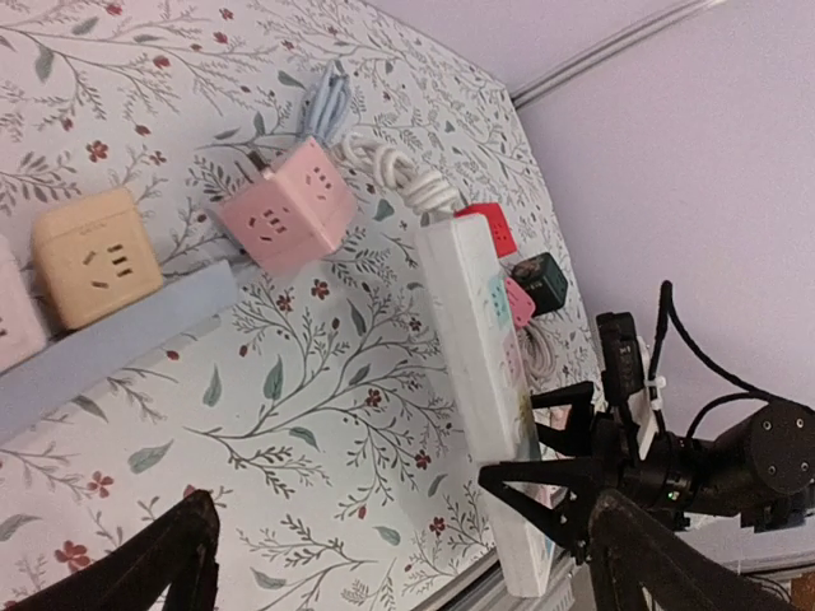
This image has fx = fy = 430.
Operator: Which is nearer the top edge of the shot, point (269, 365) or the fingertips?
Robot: point (269, 365)
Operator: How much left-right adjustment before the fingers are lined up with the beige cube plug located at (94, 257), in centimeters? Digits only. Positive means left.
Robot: 15.3
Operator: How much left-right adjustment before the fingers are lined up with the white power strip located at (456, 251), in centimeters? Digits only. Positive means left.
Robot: -3.0
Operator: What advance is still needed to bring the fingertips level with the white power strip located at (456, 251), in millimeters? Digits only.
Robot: 177
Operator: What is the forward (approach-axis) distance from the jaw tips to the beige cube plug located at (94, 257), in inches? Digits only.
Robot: 4.2
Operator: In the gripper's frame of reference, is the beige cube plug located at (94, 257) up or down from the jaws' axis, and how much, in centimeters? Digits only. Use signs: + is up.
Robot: 3.1
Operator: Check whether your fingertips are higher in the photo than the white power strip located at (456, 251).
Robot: no
